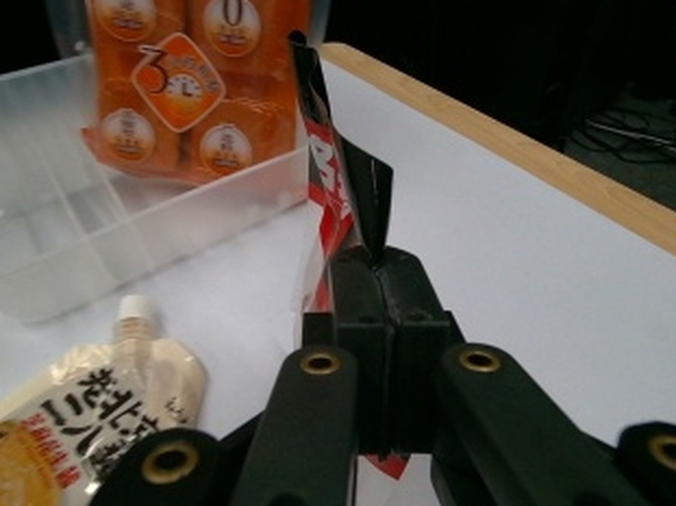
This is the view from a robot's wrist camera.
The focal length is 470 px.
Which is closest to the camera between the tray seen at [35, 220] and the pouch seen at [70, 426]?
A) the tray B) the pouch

B) the pouch

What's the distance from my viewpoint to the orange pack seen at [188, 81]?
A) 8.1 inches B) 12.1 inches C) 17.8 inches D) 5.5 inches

B) 12.1 inches

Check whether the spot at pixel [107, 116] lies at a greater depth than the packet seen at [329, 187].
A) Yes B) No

A) Yes

